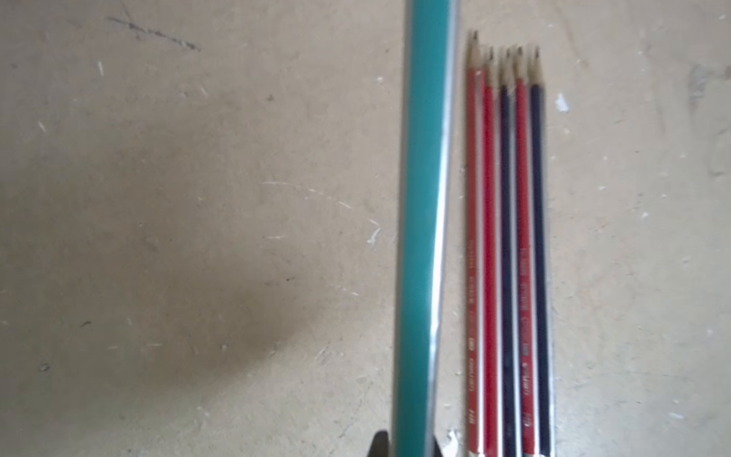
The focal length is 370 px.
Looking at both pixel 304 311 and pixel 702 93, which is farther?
pixel 702 93

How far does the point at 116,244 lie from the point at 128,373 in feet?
0.14

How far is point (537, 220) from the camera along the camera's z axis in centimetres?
15.9

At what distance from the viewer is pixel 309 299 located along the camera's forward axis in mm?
146

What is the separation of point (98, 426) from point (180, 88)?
4.48 inches

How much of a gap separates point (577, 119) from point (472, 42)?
6.1 cm

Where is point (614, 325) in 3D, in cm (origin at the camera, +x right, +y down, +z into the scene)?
(11.8, 4.3, 16.3)

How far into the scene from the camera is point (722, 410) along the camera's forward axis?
16.7 cm

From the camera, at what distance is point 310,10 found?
0.520ft

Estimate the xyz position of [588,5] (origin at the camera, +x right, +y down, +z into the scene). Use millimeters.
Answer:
(112, -104, 179)

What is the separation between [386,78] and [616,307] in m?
0.14

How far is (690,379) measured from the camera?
0.17m

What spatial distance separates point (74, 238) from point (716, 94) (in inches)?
11.84

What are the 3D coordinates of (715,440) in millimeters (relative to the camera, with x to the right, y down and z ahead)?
(175, 99, 165)

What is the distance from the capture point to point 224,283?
0.14 meters

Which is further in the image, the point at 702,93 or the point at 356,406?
the point at 702,93

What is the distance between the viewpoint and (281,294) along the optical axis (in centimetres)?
14.5

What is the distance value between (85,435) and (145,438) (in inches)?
0.72

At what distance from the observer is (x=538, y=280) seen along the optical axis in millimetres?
156

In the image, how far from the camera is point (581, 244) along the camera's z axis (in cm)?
16.6

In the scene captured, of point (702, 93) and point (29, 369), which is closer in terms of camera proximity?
point (29, 369)
